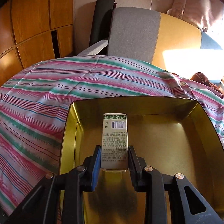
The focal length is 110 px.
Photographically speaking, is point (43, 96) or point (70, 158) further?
point (43, 96)

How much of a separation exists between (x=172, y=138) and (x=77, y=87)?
0.26 metres

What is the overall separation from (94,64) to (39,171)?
1.172 ft

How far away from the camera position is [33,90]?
0.28 meters

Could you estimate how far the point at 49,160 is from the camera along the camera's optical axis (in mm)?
149

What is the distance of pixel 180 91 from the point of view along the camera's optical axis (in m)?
0.27

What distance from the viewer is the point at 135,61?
35.1cm

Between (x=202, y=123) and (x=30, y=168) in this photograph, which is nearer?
(x=30, y=168)

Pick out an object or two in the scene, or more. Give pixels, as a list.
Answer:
- green leaf band [115,117]
- gold tin box [205,127]

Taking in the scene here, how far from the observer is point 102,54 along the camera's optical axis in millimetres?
825

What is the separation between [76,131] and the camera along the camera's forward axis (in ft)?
0.59

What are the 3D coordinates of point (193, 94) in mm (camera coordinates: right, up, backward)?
(248, 59, -252)

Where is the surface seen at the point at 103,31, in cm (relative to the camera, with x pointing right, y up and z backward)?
(-7.3, 70.9, -73.2)

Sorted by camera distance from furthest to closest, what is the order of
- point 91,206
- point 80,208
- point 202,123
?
1. point 202,123
2. point 91,206
3. point 80,208

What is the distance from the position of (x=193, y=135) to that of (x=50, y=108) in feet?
1.14

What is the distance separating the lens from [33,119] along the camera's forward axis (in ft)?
0.67

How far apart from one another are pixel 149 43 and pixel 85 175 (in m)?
0.89

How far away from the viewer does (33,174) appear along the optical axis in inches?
4.95
